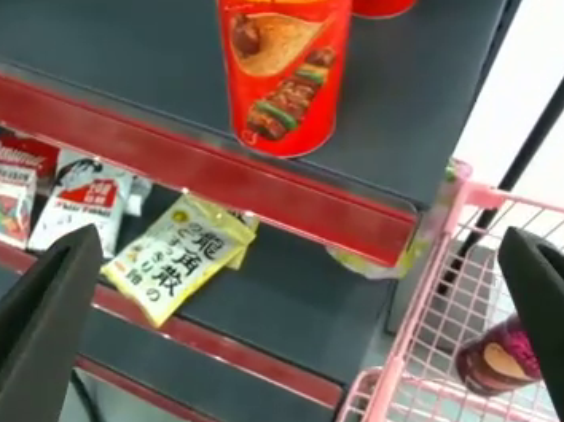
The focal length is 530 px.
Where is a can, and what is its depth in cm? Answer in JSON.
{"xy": [282, 11], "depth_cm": 22.7}
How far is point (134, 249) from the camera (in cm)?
75.8
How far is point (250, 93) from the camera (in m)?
0.273
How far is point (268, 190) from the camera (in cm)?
33.7
